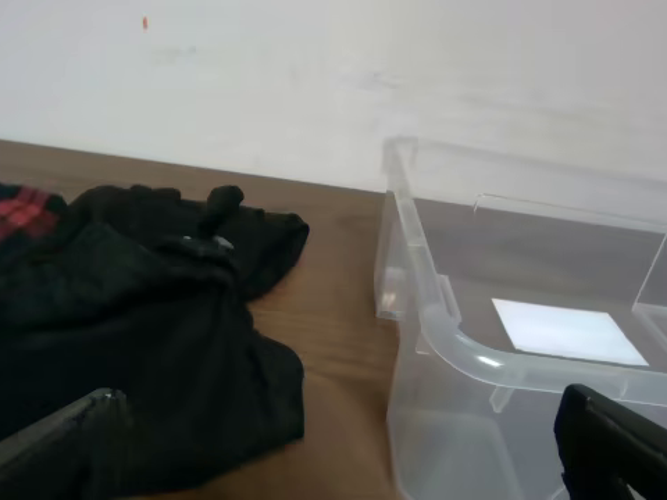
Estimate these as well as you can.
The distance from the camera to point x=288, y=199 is 56.9 cm.
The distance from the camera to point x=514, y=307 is 42.1 cm.
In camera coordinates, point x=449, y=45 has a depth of 53.8 cm.
